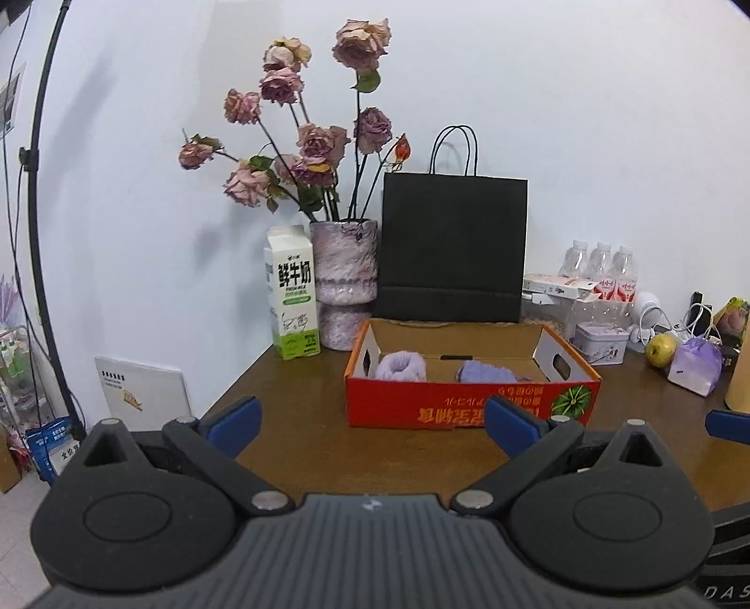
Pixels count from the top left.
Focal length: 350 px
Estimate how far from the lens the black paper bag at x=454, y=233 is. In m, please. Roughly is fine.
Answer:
Roughly 0.58 m
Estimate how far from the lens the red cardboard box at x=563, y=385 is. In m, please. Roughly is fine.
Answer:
Roughly 0.38 m
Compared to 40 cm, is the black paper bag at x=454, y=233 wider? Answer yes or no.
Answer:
No
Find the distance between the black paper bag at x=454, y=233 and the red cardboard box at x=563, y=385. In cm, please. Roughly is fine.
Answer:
Roughly 32 cm
